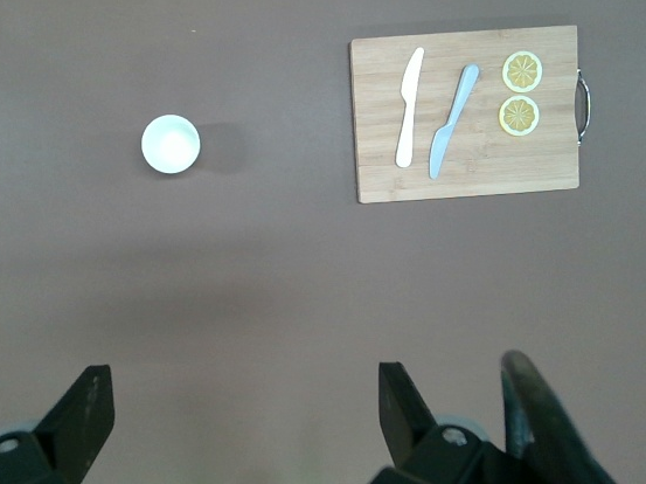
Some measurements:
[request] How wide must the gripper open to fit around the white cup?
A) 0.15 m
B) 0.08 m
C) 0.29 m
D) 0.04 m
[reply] B
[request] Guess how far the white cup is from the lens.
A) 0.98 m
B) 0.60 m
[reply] B
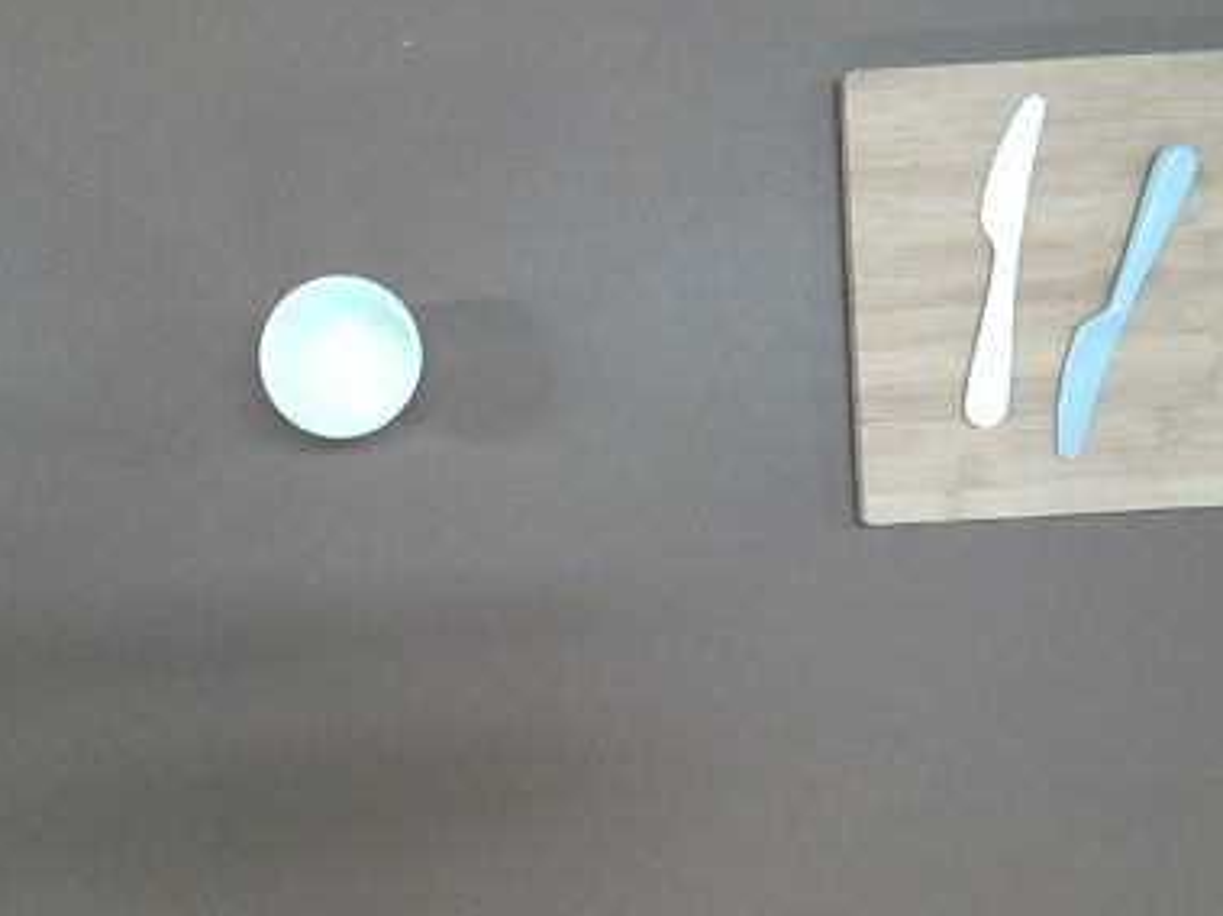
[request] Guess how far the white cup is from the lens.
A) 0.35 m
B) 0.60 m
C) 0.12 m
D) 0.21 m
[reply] B
